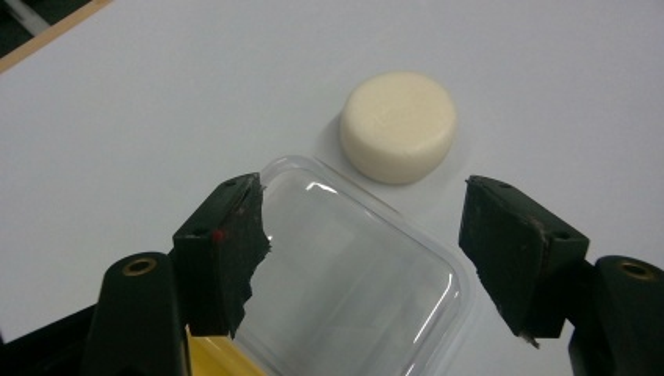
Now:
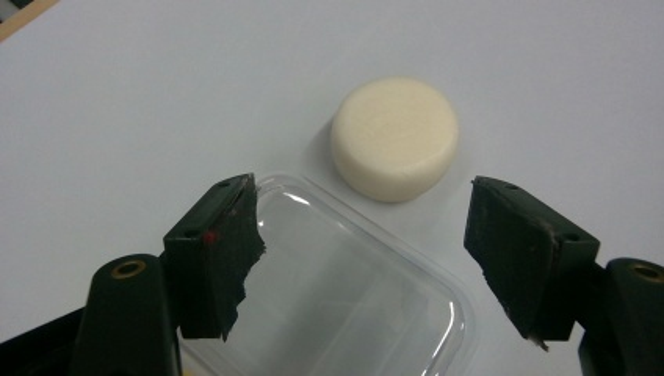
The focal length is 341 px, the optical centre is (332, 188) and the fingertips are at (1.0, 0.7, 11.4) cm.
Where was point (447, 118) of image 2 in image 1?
[446, 106]
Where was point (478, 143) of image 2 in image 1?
[477, 134]
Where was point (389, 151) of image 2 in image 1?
[393, 133]
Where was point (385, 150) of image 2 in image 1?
[390, 133]
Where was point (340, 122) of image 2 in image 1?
[350, 109]
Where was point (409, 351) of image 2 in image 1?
[408, 319]
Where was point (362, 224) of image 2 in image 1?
[368, 203]
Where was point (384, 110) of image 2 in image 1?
[389, 98]
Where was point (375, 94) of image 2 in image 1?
[381, 84]
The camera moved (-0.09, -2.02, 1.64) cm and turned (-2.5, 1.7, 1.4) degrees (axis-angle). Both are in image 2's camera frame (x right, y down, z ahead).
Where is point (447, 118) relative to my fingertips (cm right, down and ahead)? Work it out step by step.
Same point in image 1: (446, 106)
Lens distortion: small
With the camera's turn undone = (446, 106) rotated by (2.5, -1.7, -1.4) degrees = (434, 88)
Disparity in y = 88 − 118 = -30 px
Pixels from centre = 88 − 188 = -100 px
Depth = (focal length × move down − pixels from centre × move ahead) ÷ disparity = (341 × (-2.02) − (-100) × 1.64) ÷ (-30) = (-688.82 − (-164)) ÷ (-30) = -524.82 ÷ (-30) = 17.5 cm
Right of the camera = (x − centre x) × depth ÷ focal length = (447 − 332) × 17.5 ÷ 341 = 5.9 cm
Down from the camera = (y − centre y) × depth ÷ focal length = (118 − 188) × 17.5 ÷ 341 = -3.6 cm
Offset = (right, down, depth) − fingertips = (5.9, -3.6, 17.5) − (1.0, 0.7, 11.4) = (4.9, -4.3, 6.1) cm
Is that point where the fingertips would close? no
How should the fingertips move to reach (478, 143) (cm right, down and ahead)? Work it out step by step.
Same point in image 1: (477, 134)
Lens distortion: small
With the camera's turn undone = (477, 134) rotated by (2.5, -1.7, -1.4) degrees = (465, 116)
Disparity in y = 116 − 143 = -27 px
Pixels from centre = 116 − 188 = -72 px
Depth = (focal length × move down − pixels from centre × move ahead) ÷ disparity = (341 × (-2.02) − (-72) × 1.64) ÷ (-27) = (-688.82 − (-118.08)) ÷ (-27) = -570.74 ÷ (-27) = 21.1 cm
Right of the camera = (x − centre x) × depth ÷ focal length = (478 − 332) × 21.1 ÷ 341 = 9.0 cm
Down from the camera = (y − centre y) × depth ÷ focal length = (143 − 188) × 21.1 ÷ 341 = -2.8 cm
Offset = (right, down, depth) − fingertips = (9.0, -2.8, 21.1) − (1.0, 0.7, 11.4) = (8.0, -3.5, 9.7) cm
Is that point where the fingertips would close? no
